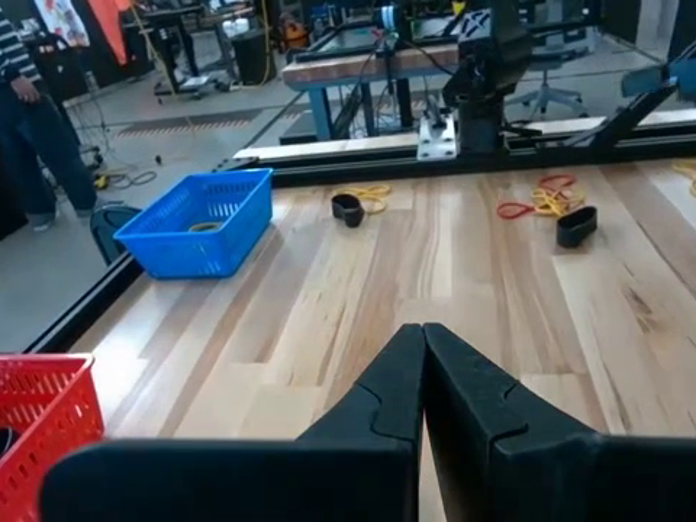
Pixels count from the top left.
**In this picture, how far from the camera is pixel (673, 422)? Use meters.**
0.247

**Distance from camera: which is greater, pixel (690, 427) or pixel (689, 183)?**
pixel (689, 183)

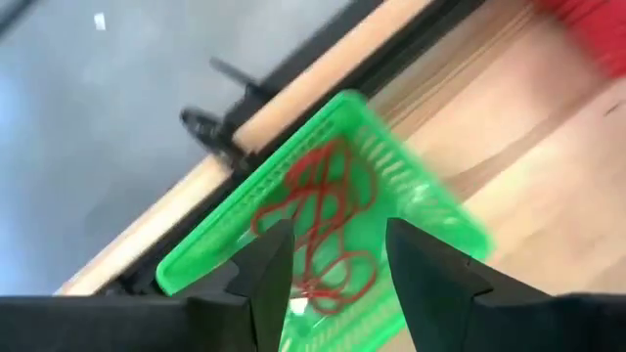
**In this picture, how far from the camera is pixel (43, 213)? Use meters.**
1.219

**Distance from camera: which is greater, pixel (268, 331) or pixel (474, 242)?**
pixel (474, 242)

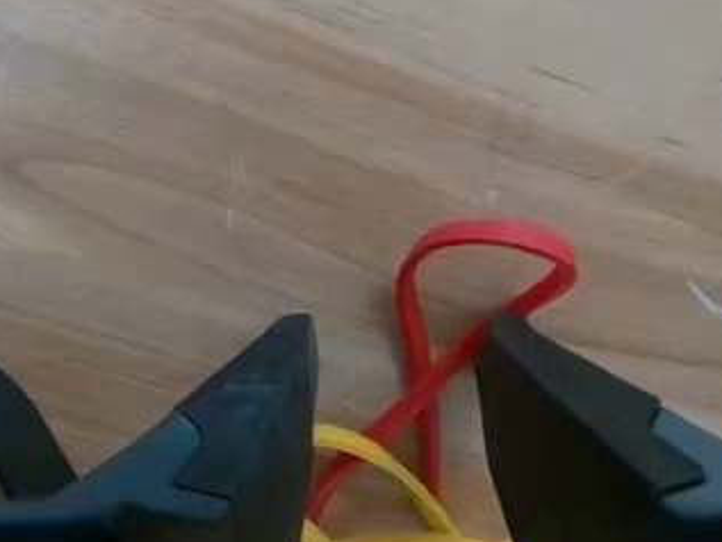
**In this picture, how far from the camera is pixel (187, 426)? Use meters.**
0.069

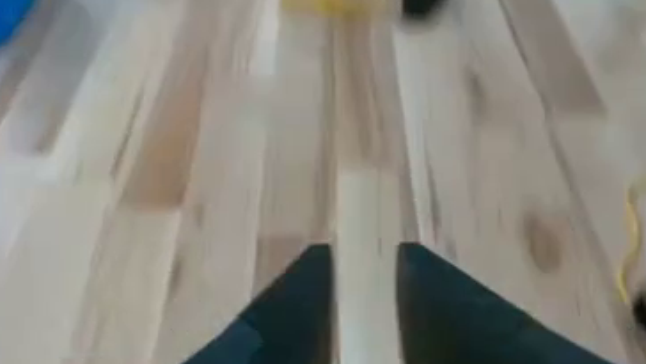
**In this picture, how far from the camera is pixel (84, 63)? Use meters.**
0.416

